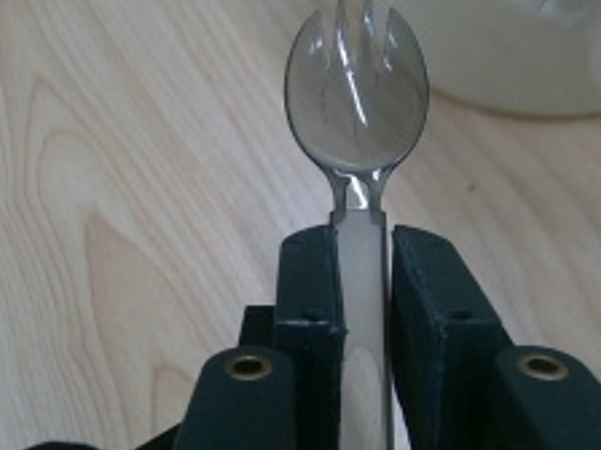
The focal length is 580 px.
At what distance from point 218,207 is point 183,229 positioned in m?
0.01

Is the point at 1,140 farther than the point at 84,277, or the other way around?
the point at 1,140

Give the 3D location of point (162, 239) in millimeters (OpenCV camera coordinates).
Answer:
(-42, 5, 177)

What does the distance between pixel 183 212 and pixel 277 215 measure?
0.03 m

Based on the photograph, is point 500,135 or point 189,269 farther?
point 500,135

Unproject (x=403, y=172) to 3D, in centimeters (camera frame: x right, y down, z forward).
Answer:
(3.3, -1.7, 18.5)

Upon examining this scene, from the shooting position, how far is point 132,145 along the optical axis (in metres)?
0.20

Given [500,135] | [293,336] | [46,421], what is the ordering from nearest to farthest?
[293,336]
[46,421]
[500,135]

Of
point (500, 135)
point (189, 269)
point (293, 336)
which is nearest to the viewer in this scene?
point (293, 336)

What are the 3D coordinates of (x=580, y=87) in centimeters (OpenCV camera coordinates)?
(8.6, -4.2, 17.7)

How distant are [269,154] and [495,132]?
7.5 cm

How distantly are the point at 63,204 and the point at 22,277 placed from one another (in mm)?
27

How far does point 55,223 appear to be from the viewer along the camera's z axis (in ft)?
0.60

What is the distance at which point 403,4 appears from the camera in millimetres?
178

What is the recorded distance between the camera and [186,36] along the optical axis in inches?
9.01

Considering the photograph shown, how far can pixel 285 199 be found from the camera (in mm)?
182

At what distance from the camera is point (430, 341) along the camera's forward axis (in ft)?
0.25

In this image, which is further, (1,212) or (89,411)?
(1,212)

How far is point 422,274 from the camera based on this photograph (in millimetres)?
89

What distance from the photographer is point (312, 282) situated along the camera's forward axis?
0.285 feet

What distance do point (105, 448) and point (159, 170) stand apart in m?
0.09

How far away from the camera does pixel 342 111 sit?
11.6 centimetres

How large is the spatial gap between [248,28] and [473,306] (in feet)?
0.59
